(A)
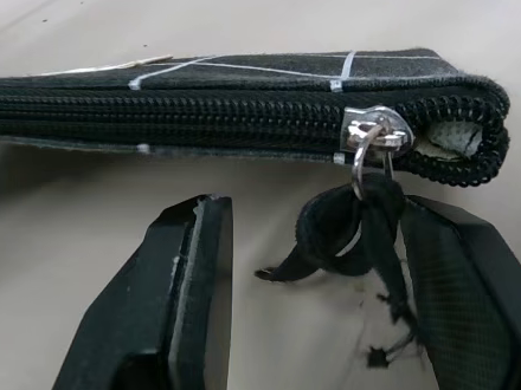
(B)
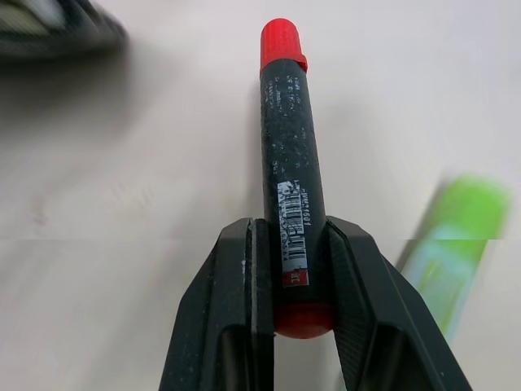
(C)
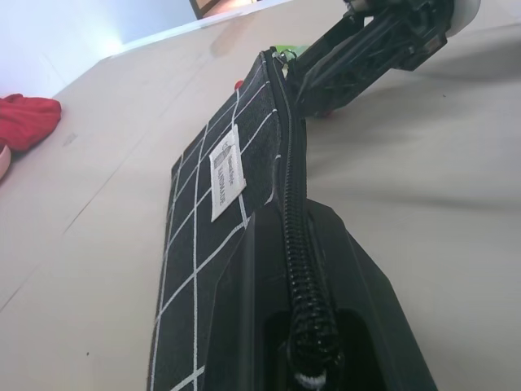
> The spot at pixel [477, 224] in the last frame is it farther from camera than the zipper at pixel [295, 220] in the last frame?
Yep
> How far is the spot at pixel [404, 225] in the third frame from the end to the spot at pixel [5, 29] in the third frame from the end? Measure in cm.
The Euclidean distance from the spot at pixel [404, 225] in the third frame from the end to the spot at pixel [5, 29] in the third frame from the end measures 33.3 cm.
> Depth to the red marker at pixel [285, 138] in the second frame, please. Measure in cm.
By my estimate, the red marker at pixel [285, 138] in the second frame is 9.8 cm from the camera.
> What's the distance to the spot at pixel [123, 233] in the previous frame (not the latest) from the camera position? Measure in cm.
The spot at pixel [123, 233] in the previous frame (not the latest) is at a depth of 12.8 cm.
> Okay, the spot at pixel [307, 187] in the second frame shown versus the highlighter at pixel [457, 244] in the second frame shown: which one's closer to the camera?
Checking the spot at pixel [307, 187] in the second frame shown against the highlighter at pixel [457, 244] in the second frame shown, the one with less depth is the spot at pixel [307, 187] in the second frame shown.
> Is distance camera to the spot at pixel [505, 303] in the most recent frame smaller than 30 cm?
Yep
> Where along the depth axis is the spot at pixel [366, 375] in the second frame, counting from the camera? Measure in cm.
The spot at pixel [366, 375] in the second frame appears at a camera distance of 6.3 cm.
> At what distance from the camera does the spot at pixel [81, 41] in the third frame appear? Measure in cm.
Looking through the camera, the spot at pixel [81, 41] in the third frame is about 77.6 cm away.
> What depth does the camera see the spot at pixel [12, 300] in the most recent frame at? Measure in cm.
By my estimate, the spot at pixel [12, 300] in the most recent frame is 23.1 cm from the camera.
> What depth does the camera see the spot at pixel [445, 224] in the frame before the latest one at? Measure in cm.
The scene depth at the spot at pixel [445, 224] in the frame before the latest one is 12.9 cm.
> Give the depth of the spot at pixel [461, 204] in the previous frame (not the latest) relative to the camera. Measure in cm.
The camera is separated from the spot at pixel [461, 204] in the previous frame (not the latest) by 13.4 cm.
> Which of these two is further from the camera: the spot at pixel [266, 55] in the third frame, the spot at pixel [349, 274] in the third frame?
Comparing the spot at pixel [349, 274] in the third frame and the spot at pixel [266, 55] in the third frame, the more distant object is the spot at pixel [266, 55] in the third frame.
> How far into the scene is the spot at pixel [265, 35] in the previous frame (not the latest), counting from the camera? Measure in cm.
Relative to the camera, the spot at pixel [265, 35] in the previous frame (not the latest) sits at a depth of 13.6 cm.
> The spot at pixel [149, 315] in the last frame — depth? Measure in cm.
The spot at pixel [149, 315] in the last frame has a depth from the camera of 17.6 cm.
